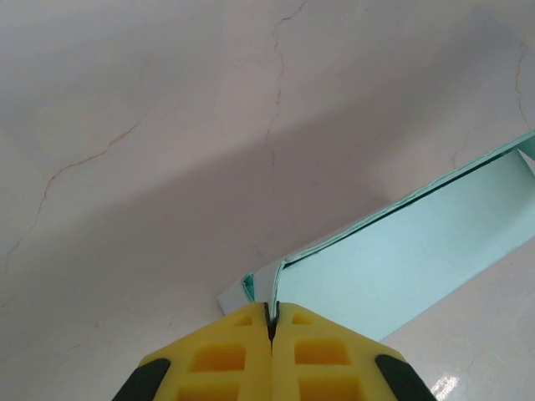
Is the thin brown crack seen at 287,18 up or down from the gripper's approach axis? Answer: up
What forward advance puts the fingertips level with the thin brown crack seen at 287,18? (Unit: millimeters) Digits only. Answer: 307
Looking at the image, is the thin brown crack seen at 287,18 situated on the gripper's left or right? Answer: right
